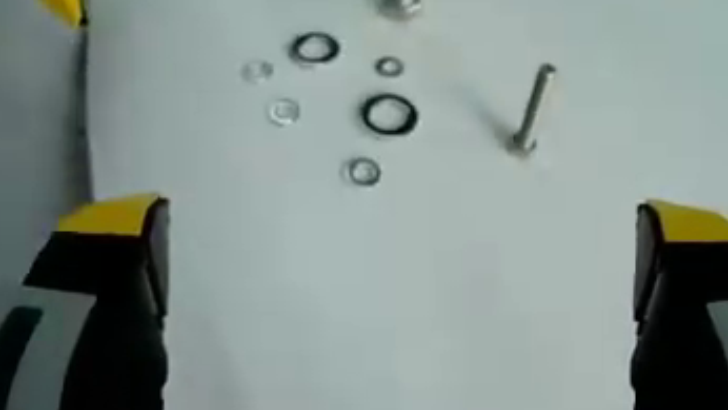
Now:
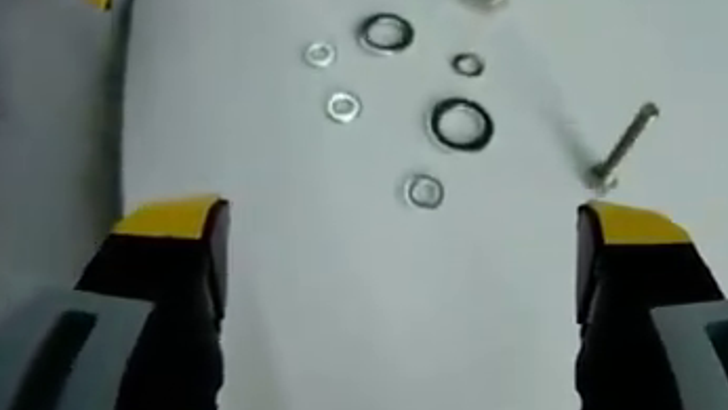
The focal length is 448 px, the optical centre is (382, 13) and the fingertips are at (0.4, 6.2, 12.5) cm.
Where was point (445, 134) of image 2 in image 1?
[375, 123]
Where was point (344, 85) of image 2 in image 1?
[282, 94]
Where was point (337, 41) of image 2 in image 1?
[273, 59]
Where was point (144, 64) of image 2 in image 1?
[101, 93]
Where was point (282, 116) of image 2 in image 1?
[229, 125]
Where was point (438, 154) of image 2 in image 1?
[371, 141]
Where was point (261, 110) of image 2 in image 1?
[210, 122]
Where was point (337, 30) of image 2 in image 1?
[272, 50]
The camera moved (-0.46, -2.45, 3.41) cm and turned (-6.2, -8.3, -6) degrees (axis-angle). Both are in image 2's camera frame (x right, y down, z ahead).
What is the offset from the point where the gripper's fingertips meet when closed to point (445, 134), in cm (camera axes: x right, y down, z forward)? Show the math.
Match in image 1: (375, 123)
Lens distortion: small
Without the rotation = (375, 123) rotated by (6.2, 8.3, 6) degrees = (431, 75)
Shift in y = 75 − 134 = -59 px
Pixels from centre = 75 − 13 = 62 px
Depth = (focal length × move down − pixels from centre × move ahead) ÷ shift = (448 × (-2.45) − 62 × 3.41) ÷ (-59) = (-1097.6 − 211.42) ÷ (-59) = -1309.02 ÷ (-59) = 22.2 cm
Right of the camera ≈ 3.2 cm
Down from the camera ≈ 6.2 cm
From the fingertips = (right, down, depth) − fingertips = (3.2, 6.2, 22.2) − (0.4, 6.2, 12.5) = (2.8, 0.0, 9.7) cm
Between the fingers? no
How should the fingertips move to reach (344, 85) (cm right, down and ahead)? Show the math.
Match in image 1: (282, 94)
Lens distortion: small
Without the rotation = (282, 94) rotated by (6.2, 8.3, 6) degrees = (344, 36)
Shift in y = 36 − 85 = -49 px
Pixels from centre = 36 − 13 = 23 px
Depth = (focal length × move down − pixels from centre × move ahead) ÷ shift = (448 × (-2.45) − 23 × 3.41) ÷ (-49) = (-1097.6 − 78.43) ÷ (-49) = -1176.03 ÷ (-49) = 24.0 cm
Right of the camera = (x − centre x) × depth ÷ focal length = (344 − 382) × 24.0 ÷ 448 = -2.0 cm
Down from the camera = (y − centre y) × depth ÷ focal length = (85 − 13) × 24.0 ÷ 448 = 3.9 cm
From the fingertips = (right, down, depth) − fingertips = (-2.0, 3.9, 24.0) − (0.4, 6.2, 12.5) = (-2.4, -2.3, 11.5) cm
Between the fingers? no
